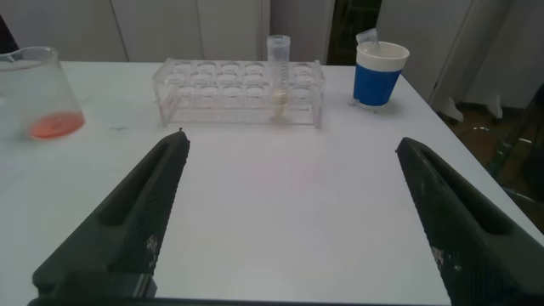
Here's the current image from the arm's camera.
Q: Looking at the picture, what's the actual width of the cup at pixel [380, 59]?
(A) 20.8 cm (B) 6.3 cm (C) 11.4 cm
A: B
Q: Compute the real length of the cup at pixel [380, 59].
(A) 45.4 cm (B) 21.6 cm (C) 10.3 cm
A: C
